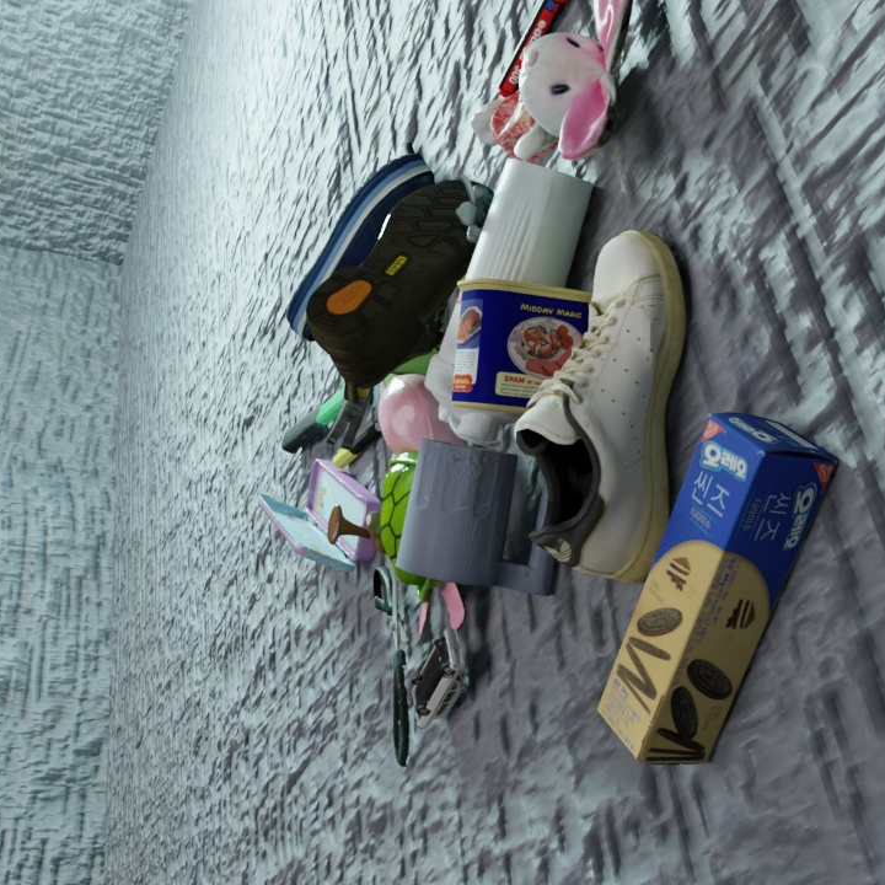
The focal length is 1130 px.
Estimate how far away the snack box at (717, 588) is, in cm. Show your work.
Edge pixels: (781, 422), (641, 761)
Physical size parallel to the image plane ≈ 21.3 cm
Size in pixels = √((781 - 641)² + (761 - 422)²) = 367 px
Depth = focal length × physical size / size in pixels = 1130 × 21.3 / 367 = 65.6 cm
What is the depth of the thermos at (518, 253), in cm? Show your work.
Edge pixels: (554, 169), (456, 436)
Physical size parallel to the image plane ≈ 23.0 cm
Size in pixels = √((554 - 456)² + (436 - 169)²) = 284 px
Depth = focal length × physical size / size in pixels = 1130 × 23.0 / 284 = 91.5 cm
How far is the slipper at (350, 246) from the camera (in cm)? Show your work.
Edge pixels: (420, 155), (288, 323)
Physical size parallel to the image plane ≈ 23.4 cm
Size in pixels = √((420 - 288)² + (323 - 155)²) = 214 px
Depth = focal length × physical size / size in pixels = 1130 × 23.4 / 214 = 123.6 cm
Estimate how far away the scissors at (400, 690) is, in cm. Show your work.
Edge pixels: (381, 566), (407, 764)
Physical size parallel to the image plane ≈ 19.8 cm
Size in pixels = √((407 - 381)² + (764 - 566)²) = 200 px
Depth = focal length × physical size / size in pixels = 1130 × 19.8 / 200 = 111.9 cm
